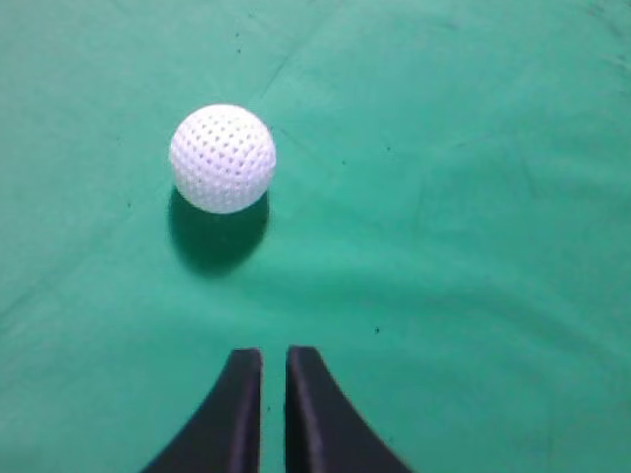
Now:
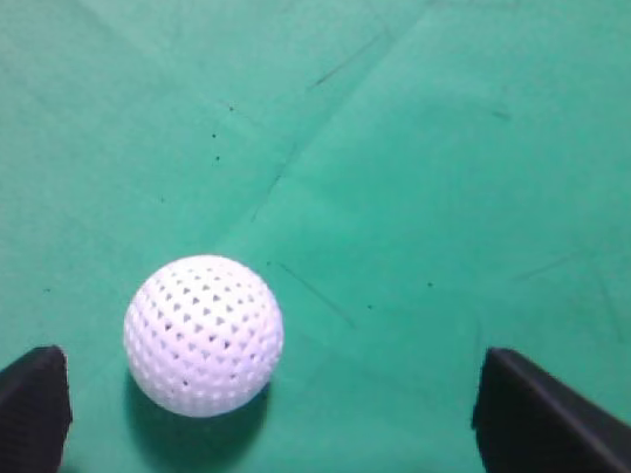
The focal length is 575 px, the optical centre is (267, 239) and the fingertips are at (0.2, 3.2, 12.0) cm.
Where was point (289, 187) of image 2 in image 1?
[290, 73]
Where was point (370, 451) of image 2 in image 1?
[336, 260]
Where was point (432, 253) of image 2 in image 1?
[392, 126]
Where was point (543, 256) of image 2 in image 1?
[475, 132]
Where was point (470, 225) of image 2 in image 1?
[421, 107]
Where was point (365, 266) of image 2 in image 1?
[342, 133]
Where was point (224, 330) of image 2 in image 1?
[234, 146]
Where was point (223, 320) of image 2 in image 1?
[233, 140]
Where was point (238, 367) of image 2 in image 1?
[242, 168]
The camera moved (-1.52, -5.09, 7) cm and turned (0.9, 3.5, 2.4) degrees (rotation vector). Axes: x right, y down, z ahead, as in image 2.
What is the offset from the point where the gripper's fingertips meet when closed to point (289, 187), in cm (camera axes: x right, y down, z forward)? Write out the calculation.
In image 1: (290, 73)
Lens distortion: small
Without the rotation = (290, 73) rotated by (-0.9, -3.5, -2.4) degrees = (248, 83)
Parallax in y = 83 − 187 = -104 px
Pixels from centre = 83 − 239 = -156 px
Depth = (focal length × move down − pixels from centre × move ahead) ÷ parallax = (575 × (-5.09) − (-156) × 7) ÷ (-104) = (-2926.75 − (-1092)) ÷ (-104) = -1834.75 ÷ (-104) = 17.6 cm
Right of the camera = (x − centre x) × depth ÷ focal length = (289 − 267) × 17.6 ÷ 575 = 0.7 cm
Down from the camera = (y − centre y) × depth ÷ focal length = (187 − 239) × 17.6 ÷ 575 = -1.6 cm
Offset = (right, down, depth) − fingertips = (0.7, -1.6, 17.6) − (0.2, 3.2, 12.0) = (0.5, -4.8, 5.6) cm
Between the fingers? no
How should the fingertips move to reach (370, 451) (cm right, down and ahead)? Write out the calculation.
In image 1: (336, 260)
Lens distortion: small
Without the rotation = (336, 260) rotated by (-0.9, -3.5, -2.4) degrees = (302, 267)
Parallax in y = 267 − 451 = -184 px
Pixels from centre = 267 − 239 = 28 px
Depth = (focal length × move down − pixels from centre × move ahead) ÷ parallax = (575 × (-5.09) − 28 × 7) ÷ (-184) = (-2926.75 − 196) ÷ (-184) = -3122.75 ÷ (-184) = 17.0 cm
Right of the camera = (x − centre x) × depth ÷ focal length = (370 − 267) × 17.0 ÷ 575 = 3.0 cm
Down from the camera = (y − centre y) × depth ÷ focal length = (451 − 239) × 17.0 ÷ 575 = 6.3 cm
Offset = (right, down, depth) − fingertips = (3.0, 6.3, 17.0) − (0.2, 3.2, 12.0) = (2.8, 3.1, 5.0) cm
Between the fingers? no
